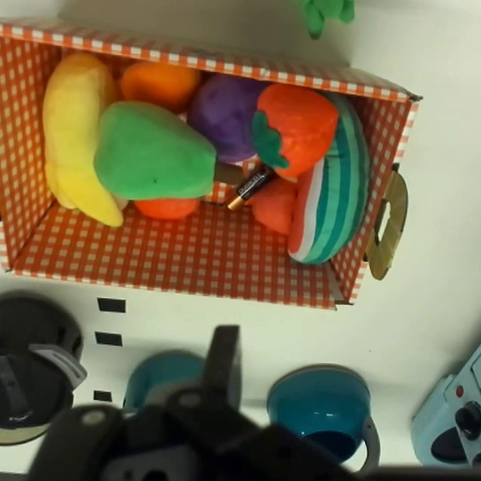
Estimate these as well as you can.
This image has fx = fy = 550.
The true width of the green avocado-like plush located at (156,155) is 0.073 m.
